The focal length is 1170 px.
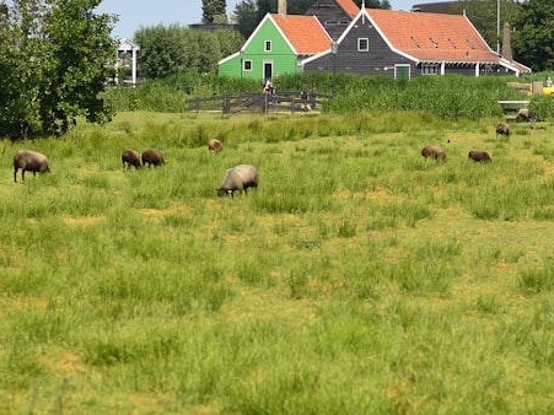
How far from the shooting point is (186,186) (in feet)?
75.3

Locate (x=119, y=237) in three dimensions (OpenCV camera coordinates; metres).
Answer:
(-2.27, 0.44, 16.91)

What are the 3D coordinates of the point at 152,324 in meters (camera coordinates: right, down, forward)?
(-1.29, 1.22, 12.11)

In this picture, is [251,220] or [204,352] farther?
[251,220]

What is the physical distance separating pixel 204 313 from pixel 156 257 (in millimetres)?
3279

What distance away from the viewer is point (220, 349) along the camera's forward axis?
426 inches

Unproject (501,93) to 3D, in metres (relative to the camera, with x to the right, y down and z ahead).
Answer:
(11.54, -5.83, 60.47)

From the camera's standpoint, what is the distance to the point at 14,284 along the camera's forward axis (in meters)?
13.8

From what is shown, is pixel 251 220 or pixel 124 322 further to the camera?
pixel 251 220

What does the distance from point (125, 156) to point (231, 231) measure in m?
9.13

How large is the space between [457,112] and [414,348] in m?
40.1

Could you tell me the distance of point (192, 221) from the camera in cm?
1919

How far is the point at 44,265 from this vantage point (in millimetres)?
14951

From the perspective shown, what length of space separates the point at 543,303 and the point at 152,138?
22.1 meters

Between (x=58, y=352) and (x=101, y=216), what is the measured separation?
8763 mm

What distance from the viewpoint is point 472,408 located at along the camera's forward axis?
31.0 feet

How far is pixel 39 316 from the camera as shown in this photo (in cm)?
1212

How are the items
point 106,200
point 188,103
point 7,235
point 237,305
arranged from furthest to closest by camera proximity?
point 188,103 → point 106,200 → point 7,235 → point 237,305

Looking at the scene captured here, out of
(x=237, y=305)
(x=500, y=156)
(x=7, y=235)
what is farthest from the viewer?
(x=500, y=156)

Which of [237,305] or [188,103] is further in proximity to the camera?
[188,103]

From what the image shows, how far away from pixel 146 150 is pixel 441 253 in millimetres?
13785

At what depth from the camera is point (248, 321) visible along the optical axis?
12173 millimetres

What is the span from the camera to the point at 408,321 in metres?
12.3
